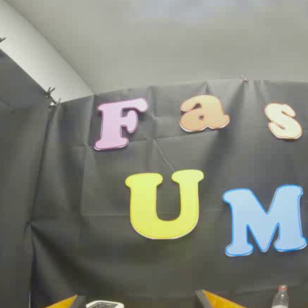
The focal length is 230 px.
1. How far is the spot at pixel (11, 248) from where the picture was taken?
Approximately 80.2cm.
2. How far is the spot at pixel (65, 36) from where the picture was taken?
Approximately 206.9cm.
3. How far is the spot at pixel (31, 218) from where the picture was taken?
Approximately 99.8cm.
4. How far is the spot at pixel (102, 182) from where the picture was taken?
Approximately 107.4cm.
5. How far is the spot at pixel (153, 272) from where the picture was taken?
Approximately 83.2cm.
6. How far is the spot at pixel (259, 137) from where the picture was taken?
Approximately 105.7cm.
